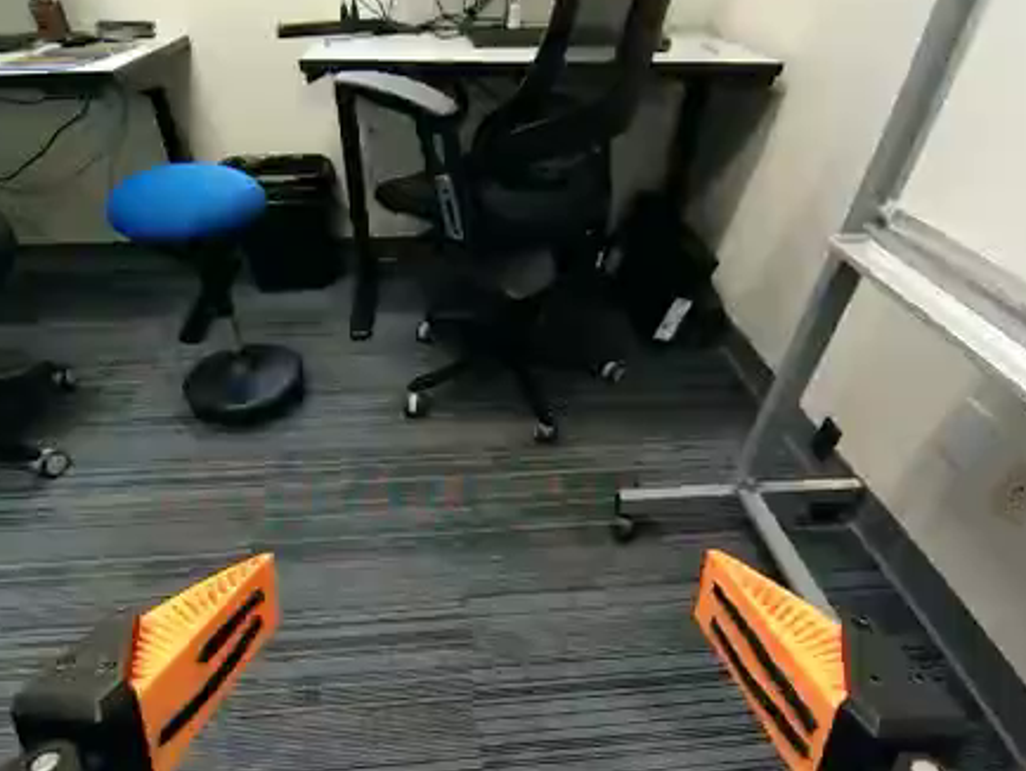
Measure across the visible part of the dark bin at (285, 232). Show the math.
Actual span ≈ 44.3 cm
Edges: (279, 158), (291, 289)
Span in pixels = √((291 − 279)² + (289 − 158)²) = 132 px
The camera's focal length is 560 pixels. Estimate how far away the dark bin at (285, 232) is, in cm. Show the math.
Depth = focal length × actual span ÷ span in pixels = 560 × 44.3 ÷ 132 = 187.9 cm
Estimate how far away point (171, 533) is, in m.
1.236
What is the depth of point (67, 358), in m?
1.721
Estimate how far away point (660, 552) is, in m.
1.218
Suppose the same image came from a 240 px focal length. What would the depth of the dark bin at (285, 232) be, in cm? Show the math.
Depth = focal length × actual span ÷ span in pixels = 240 × 44.3 ÷ 132 = 80.5 cm
